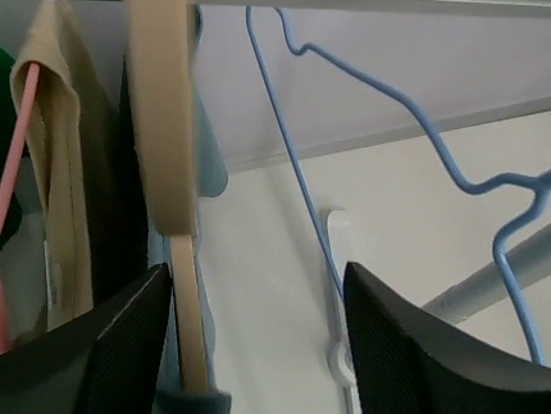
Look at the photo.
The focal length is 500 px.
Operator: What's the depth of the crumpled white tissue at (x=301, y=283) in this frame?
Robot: I don't see any crumpled white tissue in this image.
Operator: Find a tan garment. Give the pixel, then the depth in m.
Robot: (x=58, y=158), 0.233 meters
